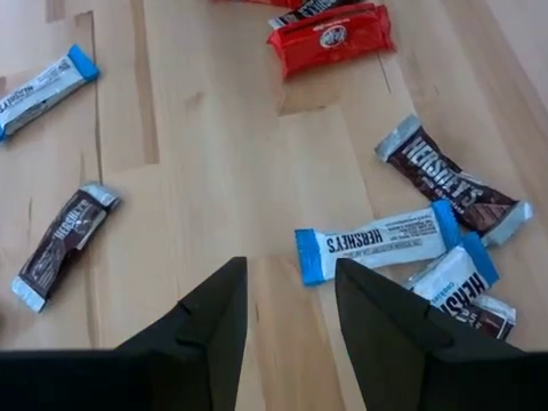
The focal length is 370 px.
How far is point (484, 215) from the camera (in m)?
0.21
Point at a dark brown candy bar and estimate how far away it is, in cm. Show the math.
Pixel: (91, 203)
Opposite edges: (23, 299), (104, 186)
Size in pixels = sqrt((104 - 23)^2 + (299 - 186)^2) = 139 px
True size: about 8.9 cm
Distance = focal length * true size / size in pixels = 370 * 8.9 / 139 = 23.7 cm
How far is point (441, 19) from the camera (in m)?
0.26
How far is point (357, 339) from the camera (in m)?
0.09
